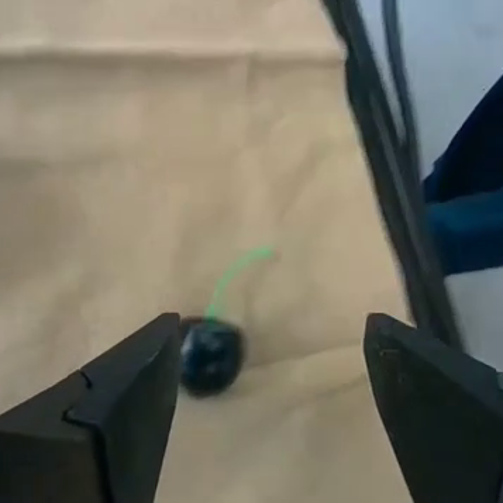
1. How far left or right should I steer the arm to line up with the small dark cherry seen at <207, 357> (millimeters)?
left by 20 millimeters
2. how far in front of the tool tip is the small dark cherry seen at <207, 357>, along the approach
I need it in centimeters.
2.0 centimeters
